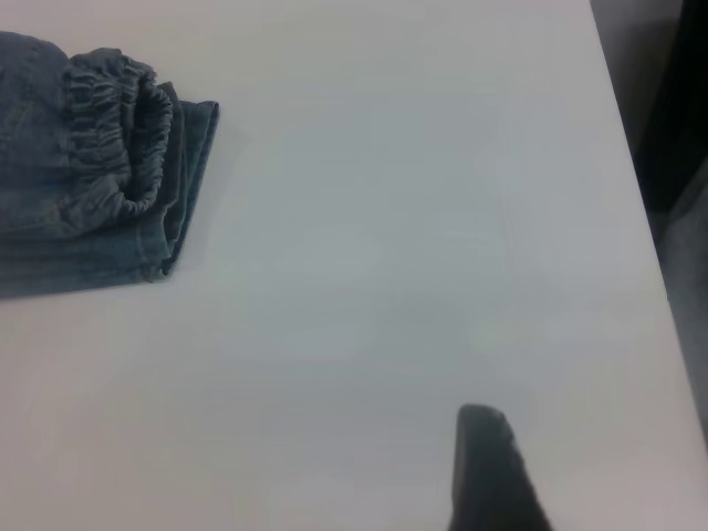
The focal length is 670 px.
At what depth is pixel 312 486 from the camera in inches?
16.23

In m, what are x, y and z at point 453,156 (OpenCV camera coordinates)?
(0.085, -0.094, 0.547)

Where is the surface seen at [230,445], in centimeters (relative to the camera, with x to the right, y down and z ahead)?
(-7.4, 11.0, 42.9)

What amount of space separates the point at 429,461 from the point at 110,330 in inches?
9.46

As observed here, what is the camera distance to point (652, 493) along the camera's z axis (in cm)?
39.7

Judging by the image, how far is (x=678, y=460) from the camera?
1.330 ft

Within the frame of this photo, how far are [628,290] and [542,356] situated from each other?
82mm

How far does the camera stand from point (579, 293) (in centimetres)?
47.2

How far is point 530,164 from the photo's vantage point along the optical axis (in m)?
0.537

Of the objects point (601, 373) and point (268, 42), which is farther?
point (268, 42)

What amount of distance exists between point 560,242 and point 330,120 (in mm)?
219

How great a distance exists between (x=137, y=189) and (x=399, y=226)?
0.199 meters

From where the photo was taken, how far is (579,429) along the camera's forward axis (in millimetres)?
422

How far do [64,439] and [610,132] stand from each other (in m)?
0.465

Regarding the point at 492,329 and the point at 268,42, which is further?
the point at 268,42

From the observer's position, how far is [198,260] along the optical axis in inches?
19.93

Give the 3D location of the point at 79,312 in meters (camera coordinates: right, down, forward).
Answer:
(-0.194, 0.030, 0.490)

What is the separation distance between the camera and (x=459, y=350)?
45.7cm

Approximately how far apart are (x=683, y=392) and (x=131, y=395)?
0.355 meters

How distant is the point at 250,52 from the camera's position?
2.058 feet
